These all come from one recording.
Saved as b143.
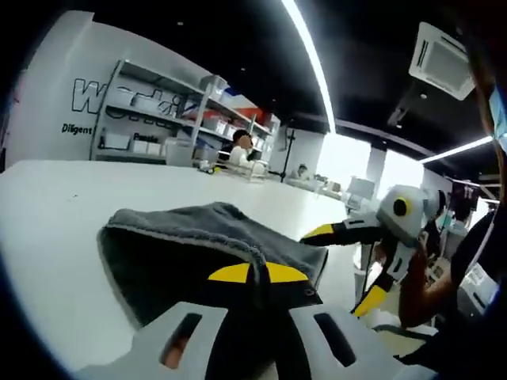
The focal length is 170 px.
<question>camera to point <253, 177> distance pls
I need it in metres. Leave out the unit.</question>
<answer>1.34</answer>
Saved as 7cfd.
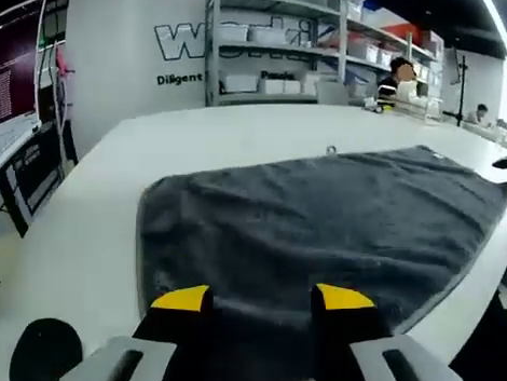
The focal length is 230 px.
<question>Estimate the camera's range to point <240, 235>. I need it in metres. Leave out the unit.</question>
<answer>0.22</answer>
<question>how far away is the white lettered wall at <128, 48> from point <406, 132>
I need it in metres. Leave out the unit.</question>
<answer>2.78</answer>
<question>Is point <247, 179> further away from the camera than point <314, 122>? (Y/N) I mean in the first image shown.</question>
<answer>N</answer>
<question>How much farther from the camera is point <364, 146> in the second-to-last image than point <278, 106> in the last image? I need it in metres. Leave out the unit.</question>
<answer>3.41</answer>
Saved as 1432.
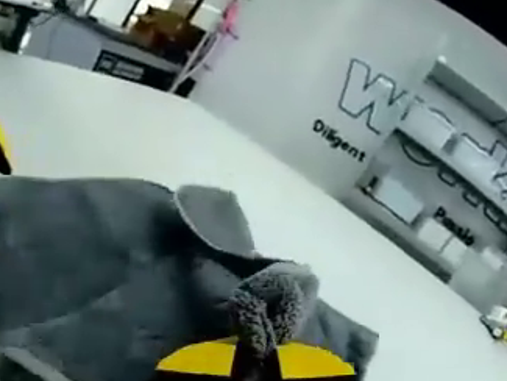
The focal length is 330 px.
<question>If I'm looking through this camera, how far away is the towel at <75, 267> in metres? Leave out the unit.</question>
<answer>0.22</answer>
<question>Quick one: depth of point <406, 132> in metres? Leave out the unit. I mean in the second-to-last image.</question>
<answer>0.73</answer>
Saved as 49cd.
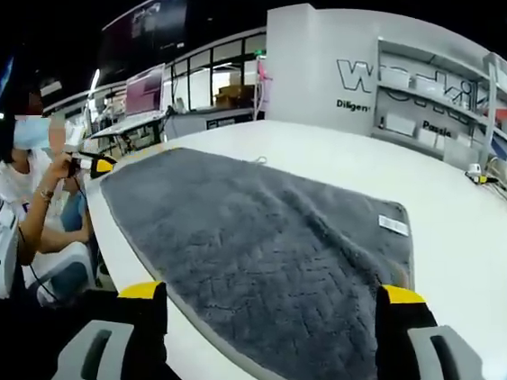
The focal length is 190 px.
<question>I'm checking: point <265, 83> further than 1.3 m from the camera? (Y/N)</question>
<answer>Y</answer>
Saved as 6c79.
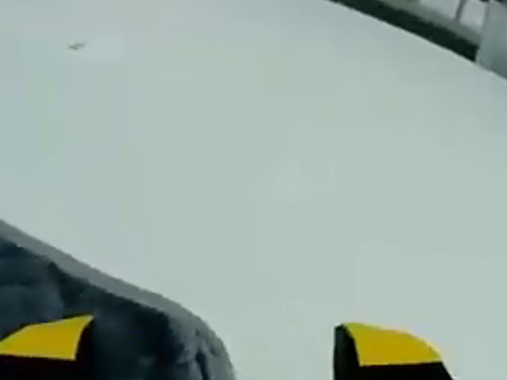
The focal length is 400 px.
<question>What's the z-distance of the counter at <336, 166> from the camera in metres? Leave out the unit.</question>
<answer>0.28</answer>
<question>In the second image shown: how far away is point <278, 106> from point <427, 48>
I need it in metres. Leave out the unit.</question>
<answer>4.85</answer>
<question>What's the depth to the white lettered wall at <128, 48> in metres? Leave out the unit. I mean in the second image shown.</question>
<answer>1.96</answer>
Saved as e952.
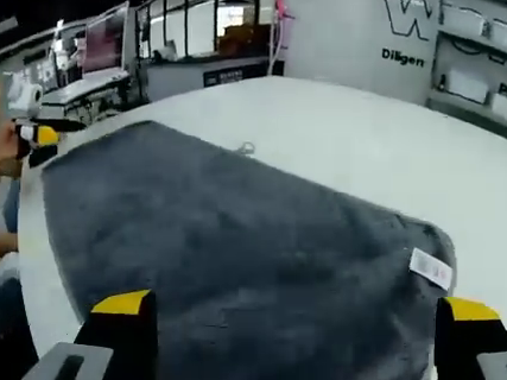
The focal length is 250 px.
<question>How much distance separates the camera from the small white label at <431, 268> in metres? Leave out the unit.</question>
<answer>0.20</answer>
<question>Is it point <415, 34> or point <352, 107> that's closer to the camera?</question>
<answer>point <352, 107></answer>
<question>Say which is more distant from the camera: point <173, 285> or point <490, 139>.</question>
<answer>point <490, 139></answer>
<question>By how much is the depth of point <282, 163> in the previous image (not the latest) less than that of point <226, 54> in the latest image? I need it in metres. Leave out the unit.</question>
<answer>2.42</answer>
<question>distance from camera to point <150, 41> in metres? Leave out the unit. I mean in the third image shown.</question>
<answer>2.77</answer>
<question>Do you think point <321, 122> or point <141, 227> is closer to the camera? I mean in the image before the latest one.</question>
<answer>point <141, 227></answer>
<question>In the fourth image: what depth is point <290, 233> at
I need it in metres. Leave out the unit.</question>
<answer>0.23</answer>
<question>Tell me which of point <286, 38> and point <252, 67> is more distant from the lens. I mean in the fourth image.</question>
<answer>point <252, 67></answer>
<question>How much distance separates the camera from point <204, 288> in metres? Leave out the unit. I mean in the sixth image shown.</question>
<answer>0.20</answer>
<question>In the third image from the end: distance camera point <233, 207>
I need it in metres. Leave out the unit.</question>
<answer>0.29</answer>
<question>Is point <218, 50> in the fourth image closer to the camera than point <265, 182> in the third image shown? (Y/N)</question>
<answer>N</answer>
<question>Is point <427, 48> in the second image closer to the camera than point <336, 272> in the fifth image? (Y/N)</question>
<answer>N</answer>
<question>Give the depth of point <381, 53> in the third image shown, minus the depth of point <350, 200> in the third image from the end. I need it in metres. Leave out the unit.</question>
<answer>2.30</answer>
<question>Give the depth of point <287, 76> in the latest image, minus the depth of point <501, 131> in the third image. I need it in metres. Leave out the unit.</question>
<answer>0.62</answer>
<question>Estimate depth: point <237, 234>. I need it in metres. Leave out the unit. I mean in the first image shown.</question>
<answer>0.35</answer>
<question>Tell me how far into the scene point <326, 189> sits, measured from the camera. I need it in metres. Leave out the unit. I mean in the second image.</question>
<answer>0.31</answer>
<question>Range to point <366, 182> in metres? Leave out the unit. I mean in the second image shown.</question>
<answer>0.33</answer>
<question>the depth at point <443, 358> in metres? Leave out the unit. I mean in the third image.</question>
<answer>0.44</answer>
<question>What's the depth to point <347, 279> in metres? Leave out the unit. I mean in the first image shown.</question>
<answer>0.26</answer>
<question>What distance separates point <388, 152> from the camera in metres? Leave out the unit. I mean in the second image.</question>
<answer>0.47</answer>
